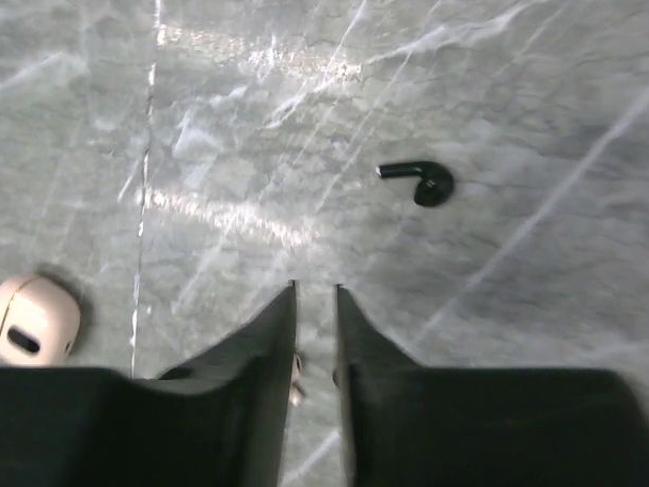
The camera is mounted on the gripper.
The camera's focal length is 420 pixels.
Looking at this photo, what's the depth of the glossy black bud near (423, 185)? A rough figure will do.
Maybe 17 centimeters.
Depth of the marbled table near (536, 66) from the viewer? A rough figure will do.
The marbled table near (536, 66) sits about 15 centimeters away.
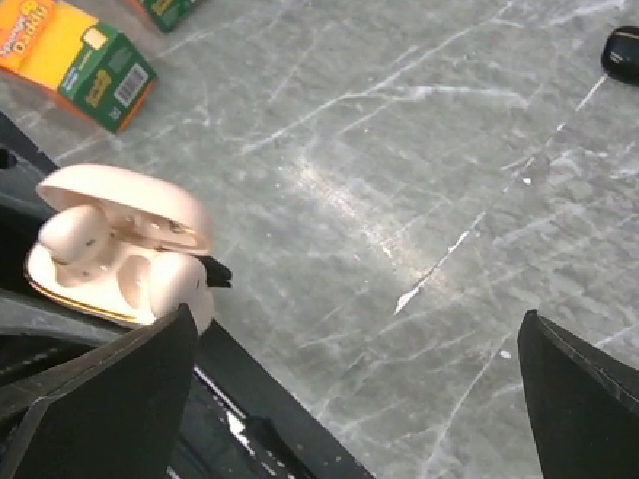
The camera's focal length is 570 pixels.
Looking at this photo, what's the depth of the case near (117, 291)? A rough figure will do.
Maybe 17 centimeters.
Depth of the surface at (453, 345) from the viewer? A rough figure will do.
The surface at (453, 345) sits about 43 centimeters away.
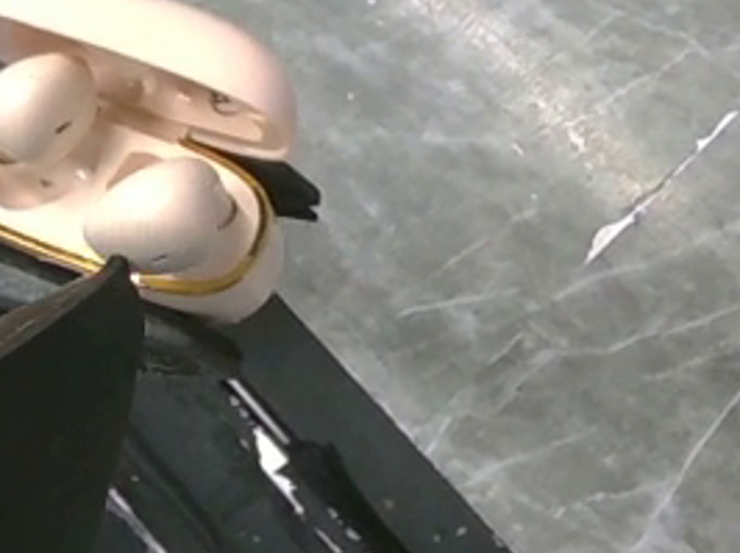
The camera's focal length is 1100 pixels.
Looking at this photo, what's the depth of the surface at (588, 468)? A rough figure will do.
Maybe 43 centimeters.
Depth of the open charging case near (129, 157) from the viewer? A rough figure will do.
The open charging case near (129, 157) sits about 17 centimeters away.
